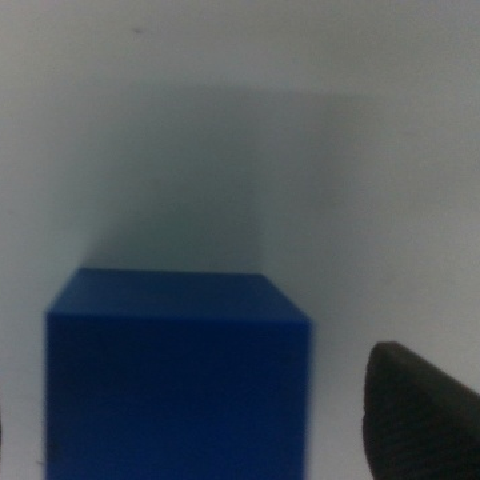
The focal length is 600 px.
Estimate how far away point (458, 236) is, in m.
0.171
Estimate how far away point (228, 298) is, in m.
0.143
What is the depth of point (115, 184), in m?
0.168
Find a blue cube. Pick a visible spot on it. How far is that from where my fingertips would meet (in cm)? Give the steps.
Where the fingertips would meet: pixel (186, 388), depth ≈ 11.9 cm
Blue cube: pixel (178, 347), depth ≈ 12.0 cm
Forward = object depth − fingertip depth = 12.0 − 11.9 = 0.1 cm
Right of the fingertips ≈ -0.2 cm
Down from the fingertips ≈ -0.8 cm
Distance = √(forward² + right² + down²) = √(0.1² + (-0.2)² + (-0.8)²) = 0.8 cm
